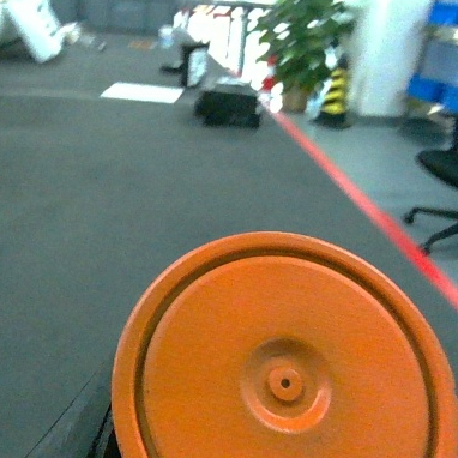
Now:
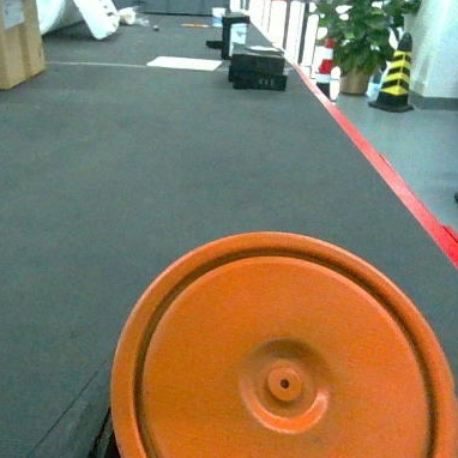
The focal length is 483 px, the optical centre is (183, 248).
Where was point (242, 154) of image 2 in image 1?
[235, 216]
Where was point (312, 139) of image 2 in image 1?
[305, 193]
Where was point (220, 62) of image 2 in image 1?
[180, 92]
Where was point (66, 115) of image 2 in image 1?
[18, 165]
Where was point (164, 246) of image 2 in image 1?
hidden
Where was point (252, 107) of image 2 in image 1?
[229, 150]
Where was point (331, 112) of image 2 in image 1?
[314, 155]
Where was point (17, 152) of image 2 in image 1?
out of view
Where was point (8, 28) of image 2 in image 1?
out of view
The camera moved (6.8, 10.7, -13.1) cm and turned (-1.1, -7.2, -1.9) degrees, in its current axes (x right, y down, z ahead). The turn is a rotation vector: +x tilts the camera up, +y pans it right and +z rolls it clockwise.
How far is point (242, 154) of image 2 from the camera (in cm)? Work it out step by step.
Same point in image 1: (235, 216)
Lens distortion: small
Corrected for the turn = (235, 216) rotated by (1.1, 7.2, 1.9) degrees = (299, 209)
Disparity in x = 299 - 242 = 57 px
Pixels from centre = 299 - 183 = 116 px
Depth = (focal length × move right - pixels from centre × move ahead) / disparity = (483 × 6.8 - 116 × (-13.1)) / 57 = (3284.4 - (-1519.6)) / 57 = 4804 / 57 = 84.3 cm
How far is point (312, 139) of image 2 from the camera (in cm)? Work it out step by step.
Same point in image 1: (305, 193)
Lens distortion: small
Corrected for the turn = (305, 193) rotated by (1.1, 7.2, 1.9) degrees = (374, 186)
Disparity in x = 374 - 312 = 62 px
Pixels from centre = 374 - 183 = 191 px
Depth = (focal length × move right - pixels from centre × move ahead) / disparity = (483 × 6.8 - 191 × (-13.1)) / 62 = (3284.4 - (-2502.1)) / 62 = 5786.5 / 62 = 93.3 cm
